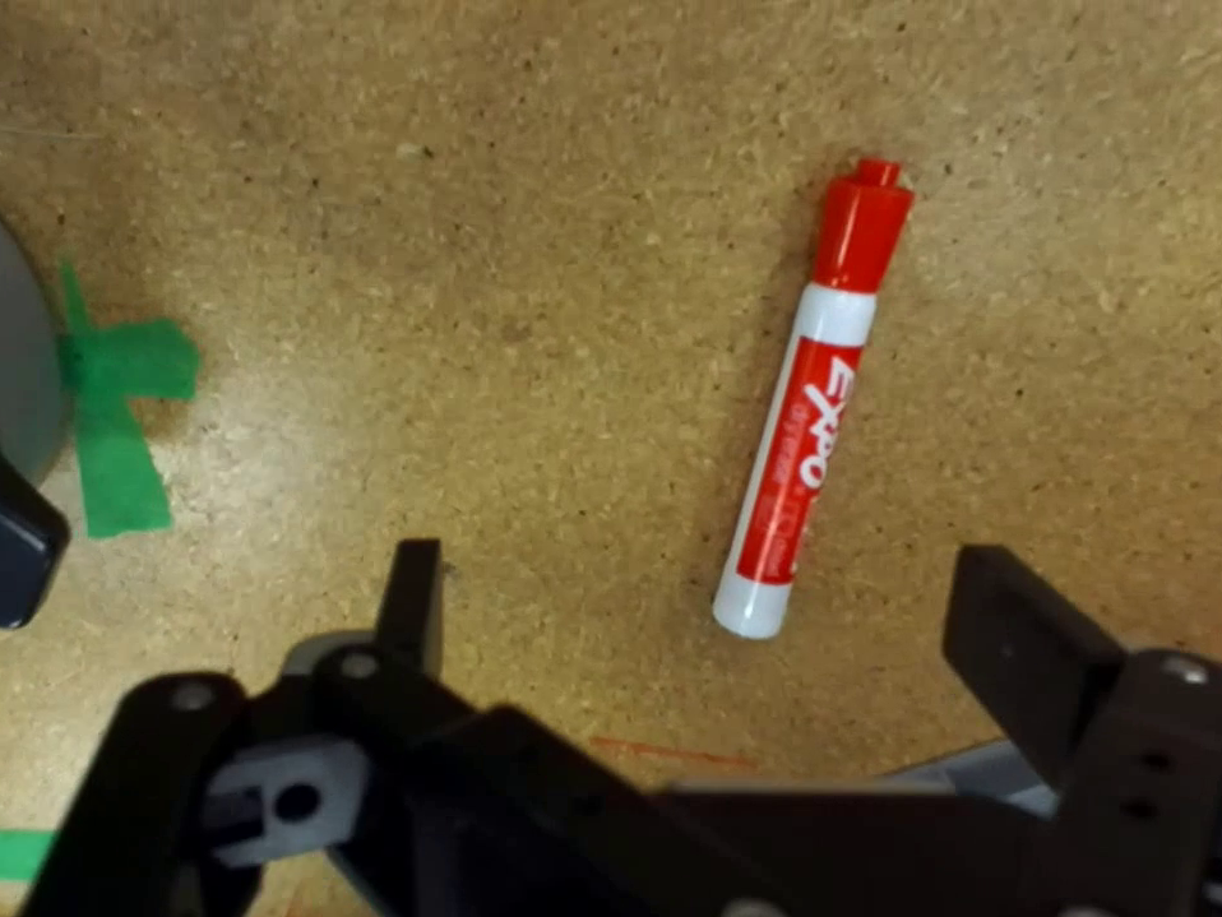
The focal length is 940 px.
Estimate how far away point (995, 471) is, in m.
0.248
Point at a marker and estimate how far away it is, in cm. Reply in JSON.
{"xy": [864, 212], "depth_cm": 20.4}
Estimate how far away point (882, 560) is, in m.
0.259
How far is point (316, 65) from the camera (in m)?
0.204
